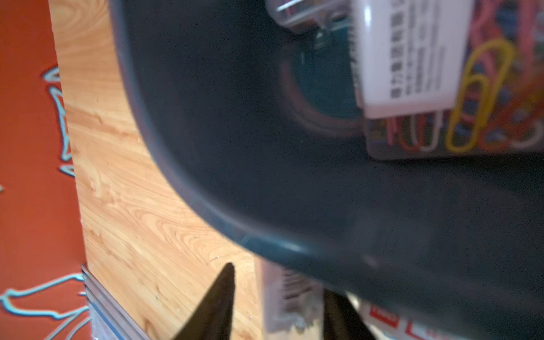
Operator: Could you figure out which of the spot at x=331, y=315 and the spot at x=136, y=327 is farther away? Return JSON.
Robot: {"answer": "spot at x=136, y=327"}
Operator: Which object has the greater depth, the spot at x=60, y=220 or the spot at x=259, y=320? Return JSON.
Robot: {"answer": "spot at x=60, y=220"}
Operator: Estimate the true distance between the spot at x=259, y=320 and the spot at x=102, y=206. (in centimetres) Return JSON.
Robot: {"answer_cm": 25.8}
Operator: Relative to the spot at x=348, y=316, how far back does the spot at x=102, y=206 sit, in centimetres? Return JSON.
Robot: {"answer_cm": 19.7}
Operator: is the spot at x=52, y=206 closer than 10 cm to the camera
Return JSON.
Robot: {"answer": false}
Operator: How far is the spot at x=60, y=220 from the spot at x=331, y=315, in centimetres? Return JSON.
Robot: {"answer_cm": 46.9}
